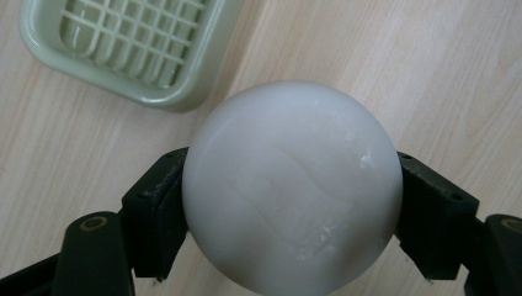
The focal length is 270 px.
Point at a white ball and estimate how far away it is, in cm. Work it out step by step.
Location: (292, 175)
Endpoints: (182, 188), (401, 188)
Size in pixels = 401 - 182 = 219 px
Actual size: about 6.3 cm
Distance = focal length * actual size / size in pixels = 270 * 6.3 / 219 = 7.8 cm
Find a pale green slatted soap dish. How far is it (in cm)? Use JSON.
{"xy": [140, 46], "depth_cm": 13.8}
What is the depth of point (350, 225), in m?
0.07
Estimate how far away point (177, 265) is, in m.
0.17
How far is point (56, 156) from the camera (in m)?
0.16
